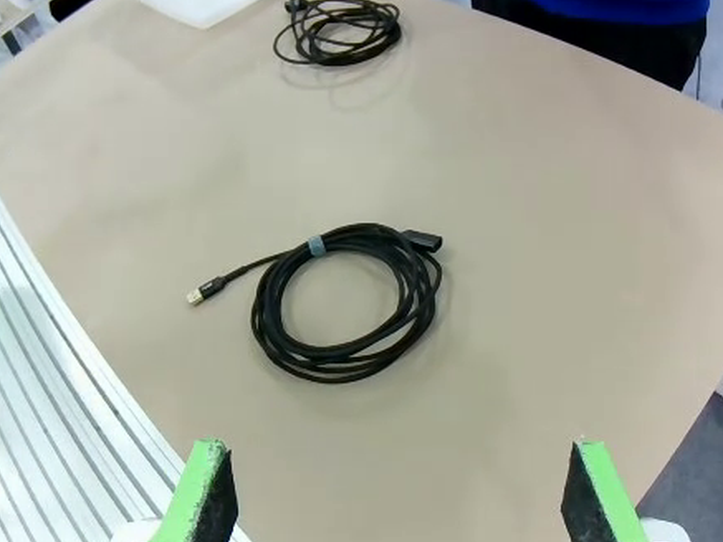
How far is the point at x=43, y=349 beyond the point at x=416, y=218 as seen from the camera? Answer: About 19.4 centimetres
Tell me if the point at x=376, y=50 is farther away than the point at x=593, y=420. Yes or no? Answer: Yes
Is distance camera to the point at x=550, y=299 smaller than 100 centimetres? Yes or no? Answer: Yes
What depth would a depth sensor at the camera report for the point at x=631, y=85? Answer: About 58.3 centimetres
